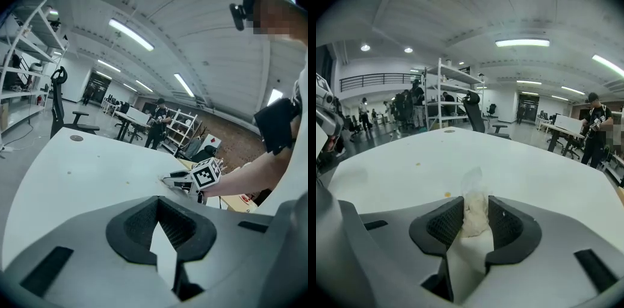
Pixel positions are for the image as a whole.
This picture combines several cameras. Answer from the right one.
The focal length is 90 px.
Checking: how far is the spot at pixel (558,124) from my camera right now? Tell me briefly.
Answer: About 133.4 cm.
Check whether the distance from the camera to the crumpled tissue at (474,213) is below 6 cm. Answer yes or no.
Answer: no
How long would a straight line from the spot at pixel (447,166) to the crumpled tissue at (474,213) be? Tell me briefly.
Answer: It's about 12.0 cm.
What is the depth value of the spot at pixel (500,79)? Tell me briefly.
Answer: It's 430.9 cm away.
